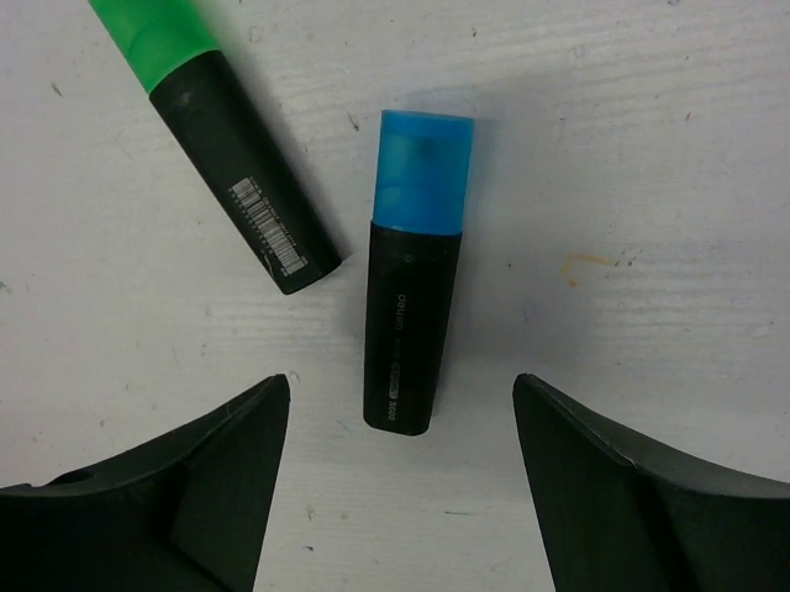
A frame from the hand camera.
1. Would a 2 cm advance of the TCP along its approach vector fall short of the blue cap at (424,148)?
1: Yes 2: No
1
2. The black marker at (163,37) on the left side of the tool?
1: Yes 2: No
1
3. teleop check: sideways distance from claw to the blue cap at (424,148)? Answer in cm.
0.6 cm right
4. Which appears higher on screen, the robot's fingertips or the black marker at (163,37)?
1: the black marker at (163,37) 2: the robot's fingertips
1
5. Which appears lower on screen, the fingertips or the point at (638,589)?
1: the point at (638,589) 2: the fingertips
1
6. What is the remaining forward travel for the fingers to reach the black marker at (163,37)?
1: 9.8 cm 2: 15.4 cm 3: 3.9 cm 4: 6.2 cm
4
